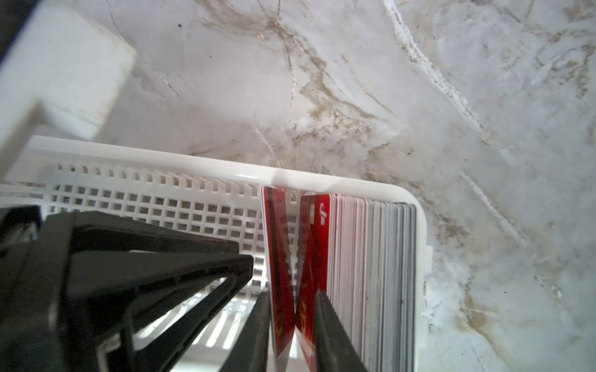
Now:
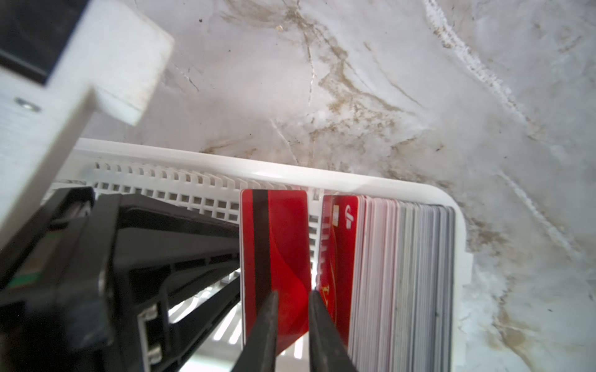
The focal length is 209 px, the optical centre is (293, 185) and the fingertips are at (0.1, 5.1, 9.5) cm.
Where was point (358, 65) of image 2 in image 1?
[336, 75]
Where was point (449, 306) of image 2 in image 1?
[412, 293]
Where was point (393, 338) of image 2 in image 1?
[364, 326]
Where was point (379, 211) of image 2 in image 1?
[349, 208]
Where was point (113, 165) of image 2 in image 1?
[78, 166]
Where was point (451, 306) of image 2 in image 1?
[414, 292]
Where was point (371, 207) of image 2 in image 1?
[341, 204]
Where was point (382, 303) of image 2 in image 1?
[354, 294]
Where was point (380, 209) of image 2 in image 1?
[350, 206]
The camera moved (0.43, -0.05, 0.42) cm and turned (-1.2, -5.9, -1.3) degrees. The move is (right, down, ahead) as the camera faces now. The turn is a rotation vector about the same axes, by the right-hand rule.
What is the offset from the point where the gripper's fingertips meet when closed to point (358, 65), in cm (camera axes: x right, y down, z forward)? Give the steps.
Same point in image 1: (336, 75)
Lens distortion: small
With the camera's turn undone = (336, 75) rotated by (1.2, 5.9, 1.3) degrees = (362, 67)
Shift in x = 362 - 358 = 4 px, too small to triangulate
Depth: about 15.2 cm
Right of the camera: about 4.7 cm
Down from the camera: about -8.1 cm
From the fingertips = (right, down, depth) - fingertips = (4.7, -8.1, 15.2) - (0.1, 5.1, 9.5) = (4.6, -13.2, 5.7) cm
Between the fingers? no
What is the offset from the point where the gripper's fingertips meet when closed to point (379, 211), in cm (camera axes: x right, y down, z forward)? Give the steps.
Same point in image 1: (349, 208)
Lens distortion: small
With the camera's turn undone = (349, 208) rotated by (1.2, 5.9, 1.3) degrees = (372, 206)
Shift in x = 372 - 379 = -7 px, too small to triangulate
Depth: about 8.9 cm
Right of the camera = (x - centre x) * depth / focal length = (379 - 293) * 8.9 / 209 = 3.7 cm
Down from the camera = (y - centre y) * depth / focal length = (211 - 185) * 8.9 / 209 = 1.1 cm
From the fingertips = (right, down, depth) - fingertips = (3.7, 1.1, 8.9) - (0.1, 5.1, 9.5) = (3.6, -4.0, -0.6) cm
Between the fingers? no
